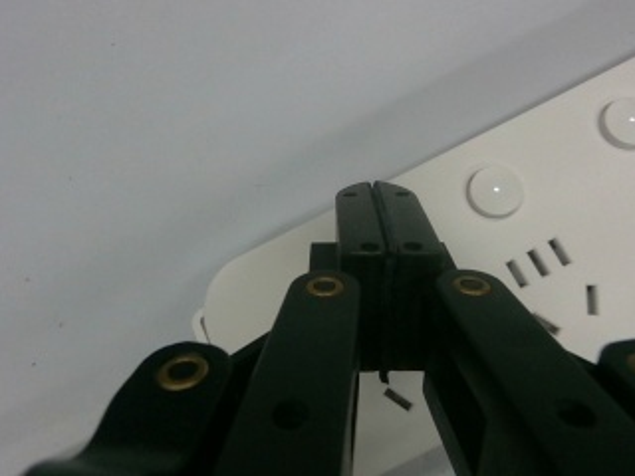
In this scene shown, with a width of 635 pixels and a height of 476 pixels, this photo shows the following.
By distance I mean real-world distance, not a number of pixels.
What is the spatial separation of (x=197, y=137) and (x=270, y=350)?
0.427 feet

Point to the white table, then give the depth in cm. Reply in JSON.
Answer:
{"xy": [120, 149], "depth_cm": 17.6}

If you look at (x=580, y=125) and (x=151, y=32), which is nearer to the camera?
(x=580, y=125)

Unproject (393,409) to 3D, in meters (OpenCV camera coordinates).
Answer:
(0.020, 0.044, 0.109)

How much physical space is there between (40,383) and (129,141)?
0.095 m

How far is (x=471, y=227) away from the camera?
4.58 inches

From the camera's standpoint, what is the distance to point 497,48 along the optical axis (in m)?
0.162

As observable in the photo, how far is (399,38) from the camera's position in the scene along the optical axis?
16.9 cm

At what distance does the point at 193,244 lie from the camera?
0.162 metres

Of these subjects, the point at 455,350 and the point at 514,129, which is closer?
the point at 455,350

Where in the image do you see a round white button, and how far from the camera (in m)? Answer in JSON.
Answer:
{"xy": [495, 189], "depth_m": 0.116}

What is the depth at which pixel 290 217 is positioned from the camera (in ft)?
0.519

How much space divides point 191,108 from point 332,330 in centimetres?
13.9

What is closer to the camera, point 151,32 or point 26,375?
point 26,375

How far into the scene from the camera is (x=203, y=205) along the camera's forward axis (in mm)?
165

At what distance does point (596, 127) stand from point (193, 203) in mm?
136

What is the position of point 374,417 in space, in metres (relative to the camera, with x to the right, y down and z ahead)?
(0.014, 0.046, 0.109)

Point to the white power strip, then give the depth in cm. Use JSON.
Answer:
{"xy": [556, 229], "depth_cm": 11.2}

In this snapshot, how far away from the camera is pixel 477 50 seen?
6.42 inches

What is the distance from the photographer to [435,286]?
0.075 metres
